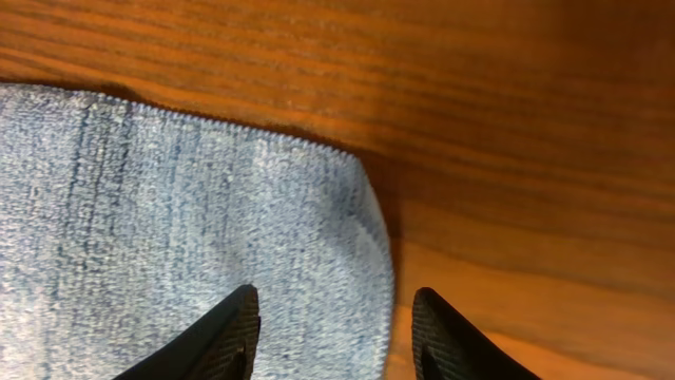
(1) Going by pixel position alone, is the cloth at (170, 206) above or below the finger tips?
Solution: Above
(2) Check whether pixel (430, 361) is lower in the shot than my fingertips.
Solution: Yes
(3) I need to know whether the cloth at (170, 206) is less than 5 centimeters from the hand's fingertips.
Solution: No
